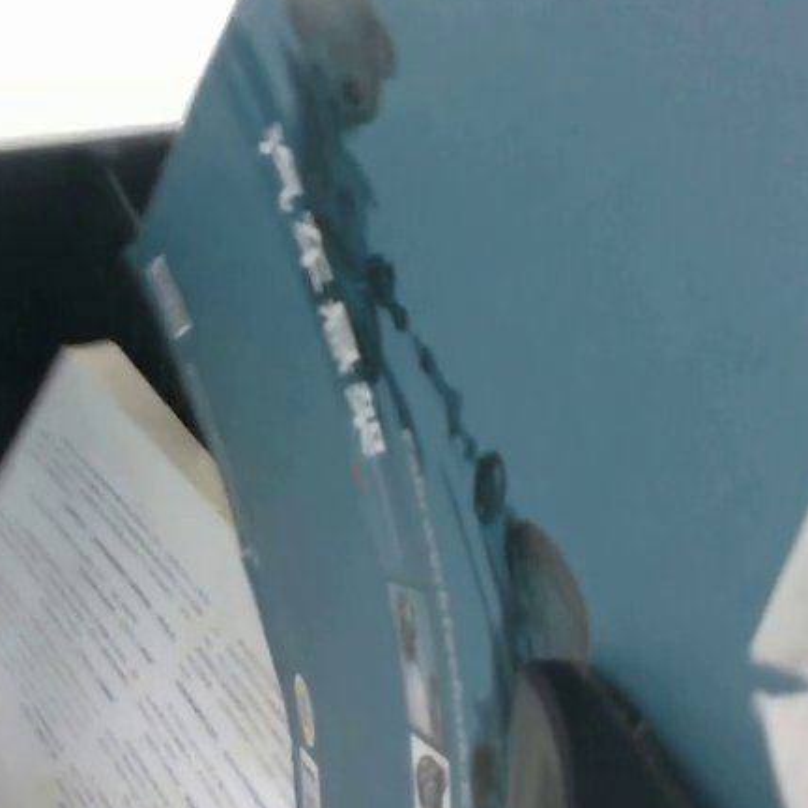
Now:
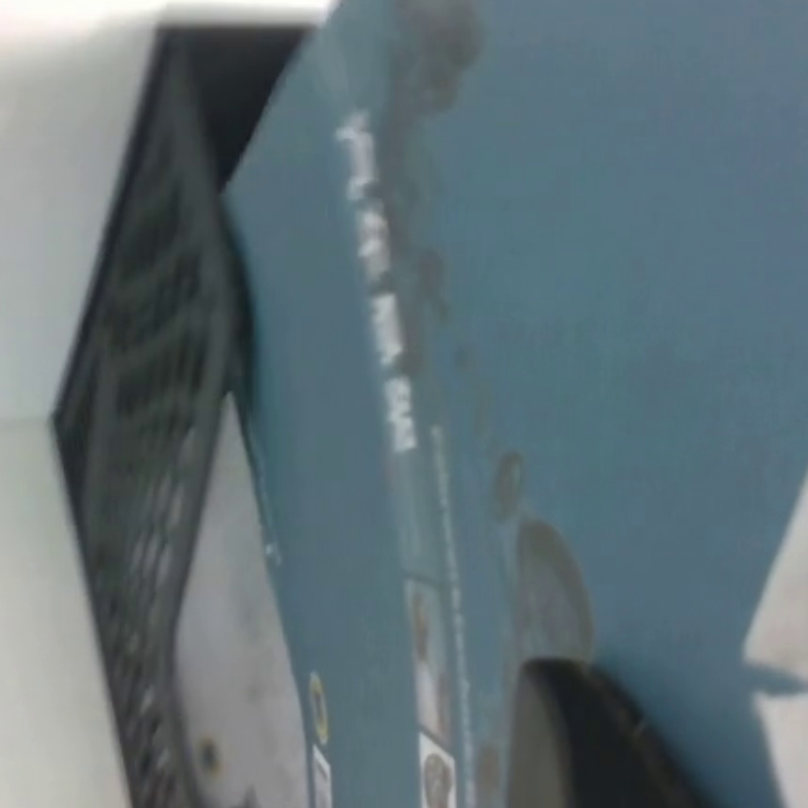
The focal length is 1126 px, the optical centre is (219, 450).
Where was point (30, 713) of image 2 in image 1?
out of view
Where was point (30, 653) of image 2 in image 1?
out of view
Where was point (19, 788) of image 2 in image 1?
out of view
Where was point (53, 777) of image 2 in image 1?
out of view
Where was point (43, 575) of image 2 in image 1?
out of view
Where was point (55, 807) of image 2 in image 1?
out of view
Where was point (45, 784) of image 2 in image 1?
out of view
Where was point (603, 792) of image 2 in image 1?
on the gripper
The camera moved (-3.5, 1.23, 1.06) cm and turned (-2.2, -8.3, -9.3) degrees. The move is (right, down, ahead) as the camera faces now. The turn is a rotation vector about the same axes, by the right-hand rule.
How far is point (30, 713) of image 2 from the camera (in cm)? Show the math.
Match in image 1: out of view, so can't triangulate
Depth ~ 45.7 cm
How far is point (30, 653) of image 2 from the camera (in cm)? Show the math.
Match in image 1: out of view, so can't triangulate
Depth ~ 46.7 cm
